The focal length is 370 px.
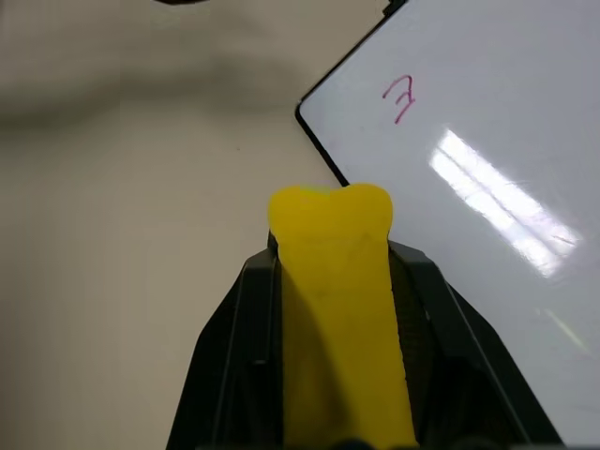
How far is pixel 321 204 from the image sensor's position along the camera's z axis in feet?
0.32

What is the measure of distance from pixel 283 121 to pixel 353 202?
19.0 centimetres

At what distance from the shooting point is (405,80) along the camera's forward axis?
220 millimetres

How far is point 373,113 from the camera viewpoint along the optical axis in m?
0.23

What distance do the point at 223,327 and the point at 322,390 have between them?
0.081 ft

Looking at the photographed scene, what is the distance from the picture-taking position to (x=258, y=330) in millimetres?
66

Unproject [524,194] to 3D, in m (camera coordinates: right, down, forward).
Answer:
(0.104, -0.014, 0.167)

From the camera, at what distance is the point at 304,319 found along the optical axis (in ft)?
0.27

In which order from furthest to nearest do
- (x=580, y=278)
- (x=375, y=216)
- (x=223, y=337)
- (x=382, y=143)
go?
1. (x=382, y=143)
2. (x=580, y=278)
3. (x=375, y=216)
4. (x=223, y=337)

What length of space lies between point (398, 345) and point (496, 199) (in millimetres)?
125

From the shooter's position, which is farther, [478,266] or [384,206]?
[478,266]

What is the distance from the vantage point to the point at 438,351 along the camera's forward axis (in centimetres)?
6.3

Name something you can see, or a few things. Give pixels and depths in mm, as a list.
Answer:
- eraser (341,308): 82 mm

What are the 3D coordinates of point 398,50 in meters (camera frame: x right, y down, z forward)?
(0.064, -0.108, 0.228)

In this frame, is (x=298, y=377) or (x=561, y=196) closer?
(x=298, y=377)

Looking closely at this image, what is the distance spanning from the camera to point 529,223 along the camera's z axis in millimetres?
163

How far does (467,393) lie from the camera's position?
0.06 meters

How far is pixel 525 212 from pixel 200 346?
15.9cm
